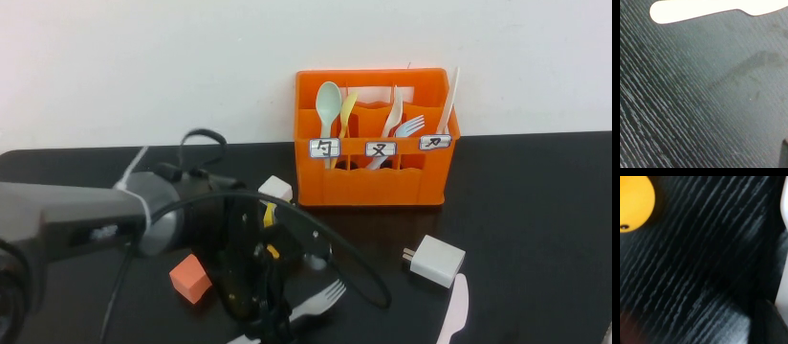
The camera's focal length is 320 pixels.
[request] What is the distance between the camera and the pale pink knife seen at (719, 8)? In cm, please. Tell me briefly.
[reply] 34.7cm or so.
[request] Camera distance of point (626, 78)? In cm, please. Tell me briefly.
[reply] 31.4cm or so.
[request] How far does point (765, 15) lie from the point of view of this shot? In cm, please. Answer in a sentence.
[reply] Its depth is about 36.3cm.
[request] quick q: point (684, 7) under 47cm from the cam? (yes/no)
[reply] yes
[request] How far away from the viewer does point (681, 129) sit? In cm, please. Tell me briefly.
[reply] Somewhere near 32.7cm.
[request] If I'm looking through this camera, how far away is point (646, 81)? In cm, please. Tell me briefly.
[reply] Somewhere near 31.9cm.
